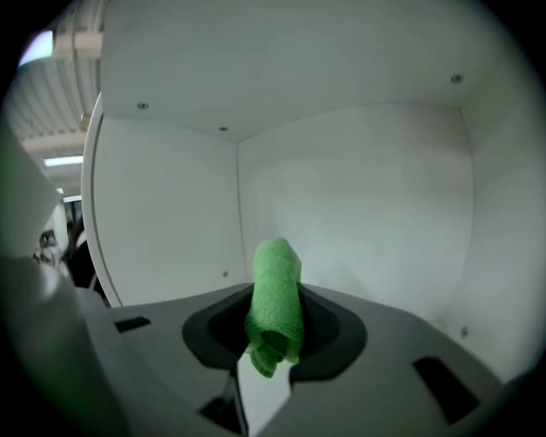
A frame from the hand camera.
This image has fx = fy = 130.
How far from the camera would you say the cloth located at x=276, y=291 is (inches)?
3.2

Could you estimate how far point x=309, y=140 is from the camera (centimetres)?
17.4

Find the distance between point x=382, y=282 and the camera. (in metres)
0.140

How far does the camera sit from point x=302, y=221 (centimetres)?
20.3

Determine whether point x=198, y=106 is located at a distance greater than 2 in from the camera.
Yes

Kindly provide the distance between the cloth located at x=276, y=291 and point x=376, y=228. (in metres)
0.148

